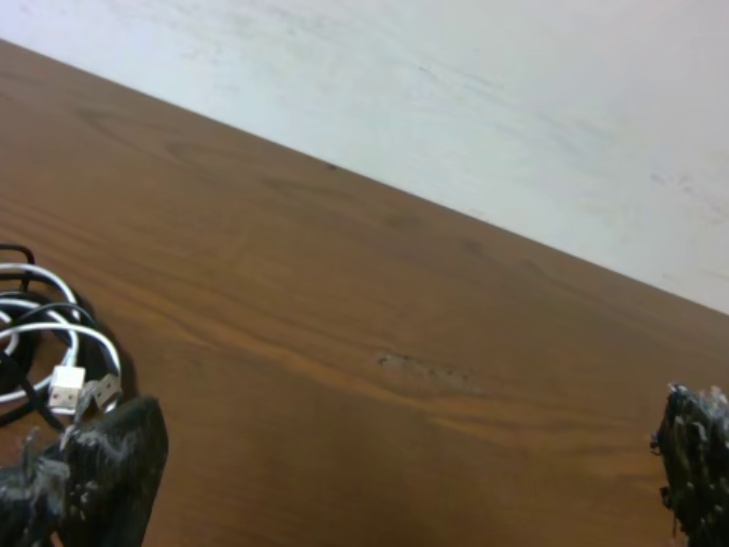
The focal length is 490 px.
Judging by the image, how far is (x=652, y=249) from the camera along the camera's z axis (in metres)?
0.587

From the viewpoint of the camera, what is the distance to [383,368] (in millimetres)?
344

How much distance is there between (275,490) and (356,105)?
0.434 metres

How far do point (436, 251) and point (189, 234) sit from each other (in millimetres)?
238

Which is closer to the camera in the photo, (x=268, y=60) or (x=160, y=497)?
(x=160, y=497)

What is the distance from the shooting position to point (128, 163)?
45.9cm

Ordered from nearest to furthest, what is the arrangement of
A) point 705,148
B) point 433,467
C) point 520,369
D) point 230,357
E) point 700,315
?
point 433,467 → point 230,357 → point 520,369 → point 705,148 → point 700,315

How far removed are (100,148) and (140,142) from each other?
0.041 m

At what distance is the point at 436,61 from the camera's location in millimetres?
523

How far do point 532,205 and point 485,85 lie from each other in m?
0.154

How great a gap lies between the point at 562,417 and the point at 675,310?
0.325 m

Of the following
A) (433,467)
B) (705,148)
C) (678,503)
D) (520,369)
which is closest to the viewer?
(678,503)

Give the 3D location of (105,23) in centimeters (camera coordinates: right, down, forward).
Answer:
(-28.6, -27.8, 56.5)

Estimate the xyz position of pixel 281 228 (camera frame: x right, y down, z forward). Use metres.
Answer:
(-0.073, -0.040, 0.448)

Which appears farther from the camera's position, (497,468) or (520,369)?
(520,369)

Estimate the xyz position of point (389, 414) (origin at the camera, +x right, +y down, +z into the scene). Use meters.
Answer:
(0.016, 0.089, 0.312)

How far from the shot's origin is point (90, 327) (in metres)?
0.277

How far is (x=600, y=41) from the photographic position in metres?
0.486

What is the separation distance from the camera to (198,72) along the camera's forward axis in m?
0.574

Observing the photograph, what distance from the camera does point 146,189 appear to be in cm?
43.5

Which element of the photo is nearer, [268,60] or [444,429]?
[444,429]

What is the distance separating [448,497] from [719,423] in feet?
0.742

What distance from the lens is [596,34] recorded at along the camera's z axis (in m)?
0.483
